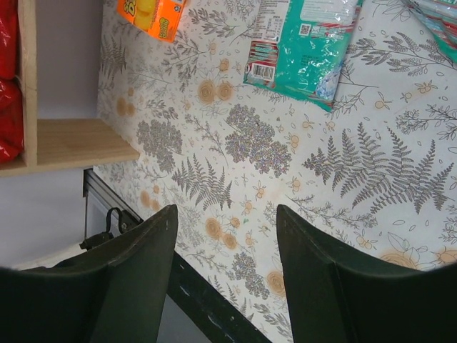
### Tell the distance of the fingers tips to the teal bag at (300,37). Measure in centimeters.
I estimate 26.1 cm.

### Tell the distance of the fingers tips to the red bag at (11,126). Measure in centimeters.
I estimate 44.9 cm.

